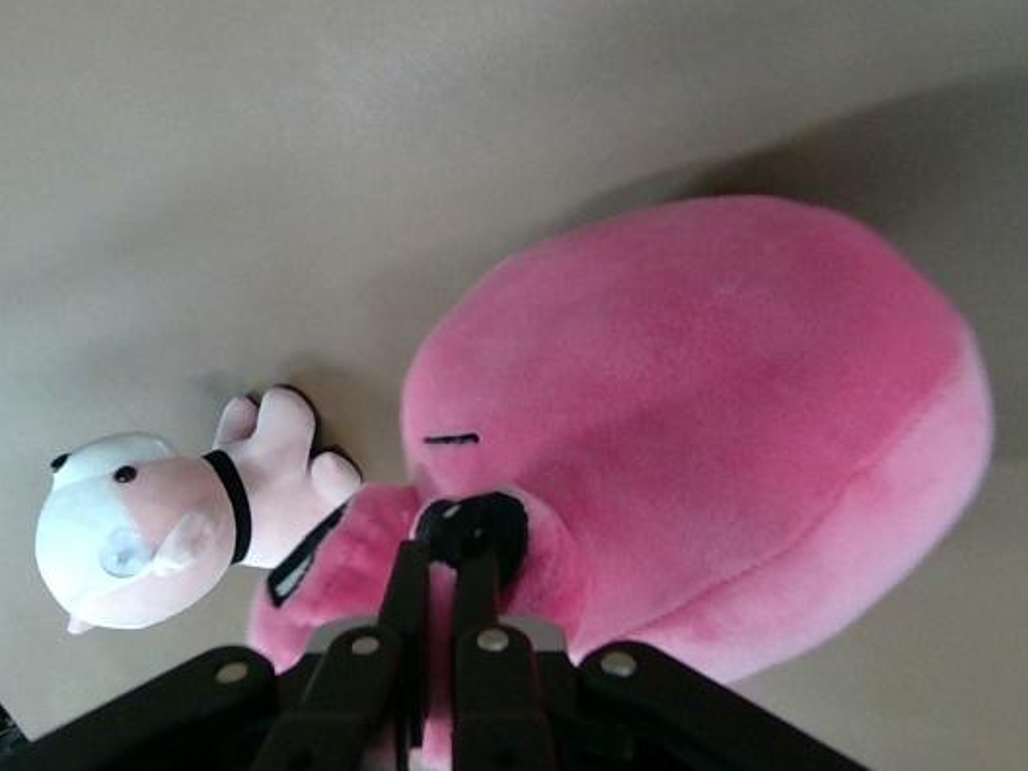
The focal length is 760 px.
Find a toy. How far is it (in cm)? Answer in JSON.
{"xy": [719, 405], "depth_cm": 19.5}
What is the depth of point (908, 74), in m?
0.260
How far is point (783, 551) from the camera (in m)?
0.175
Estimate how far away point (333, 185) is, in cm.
41.4
